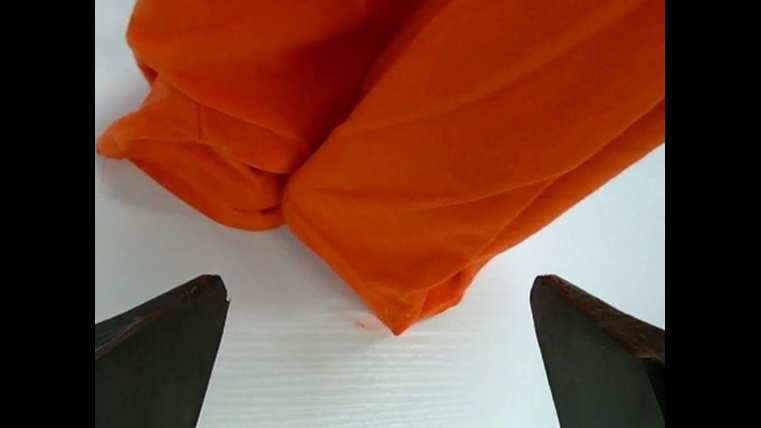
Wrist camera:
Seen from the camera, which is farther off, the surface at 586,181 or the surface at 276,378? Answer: The surface at 276,378
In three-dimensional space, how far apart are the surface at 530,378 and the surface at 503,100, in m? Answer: About 0.241 meters
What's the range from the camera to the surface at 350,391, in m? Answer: About 0.286 meters
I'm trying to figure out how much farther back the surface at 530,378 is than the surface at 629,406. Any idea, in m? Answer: About 0.242 meters
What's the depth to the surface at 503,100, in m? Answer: About 0.140 meters
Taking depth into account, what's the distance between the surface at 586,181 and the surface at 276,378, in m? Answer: About 0.193 meters
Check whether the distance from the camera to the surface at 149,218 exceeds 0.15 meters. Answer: Yes
